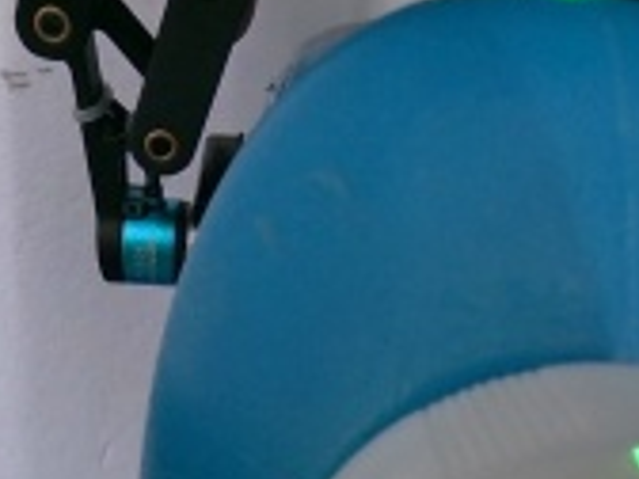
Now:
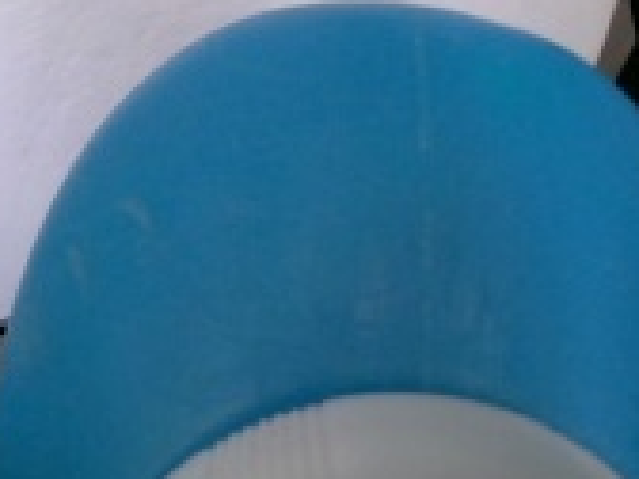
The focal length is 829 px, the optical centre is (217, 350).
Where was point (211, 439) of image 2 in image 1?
moved
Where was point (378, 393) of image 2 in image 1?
moved
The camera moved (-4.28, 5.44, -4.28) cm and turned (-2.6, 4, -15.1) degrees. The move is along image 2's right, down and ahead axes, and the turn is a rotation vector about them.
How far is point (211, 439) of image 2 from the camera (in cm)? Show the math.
Same point in image 1: it moved, so can't triangulate
Estimated depth ≈ 8.1 cm
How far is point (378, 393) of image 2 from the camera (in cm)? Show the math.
Same point in image 1: it moved, so can't triangulate
Estimated depth ≈ 8.0 cm
